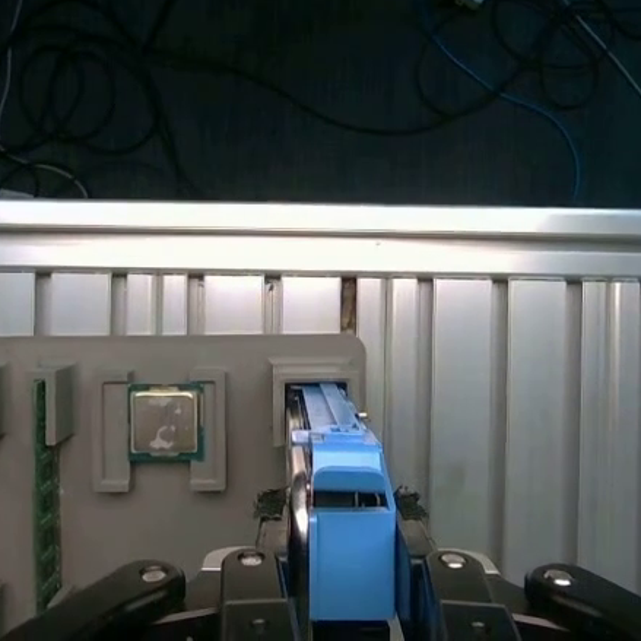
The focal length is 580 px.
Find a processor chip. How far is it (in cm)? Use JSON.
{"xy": [165, 425], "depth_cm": 27.9}
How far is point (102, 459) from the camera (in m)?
0.282
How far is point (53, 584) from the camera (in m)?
0.278
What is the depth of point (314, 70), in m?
1.122
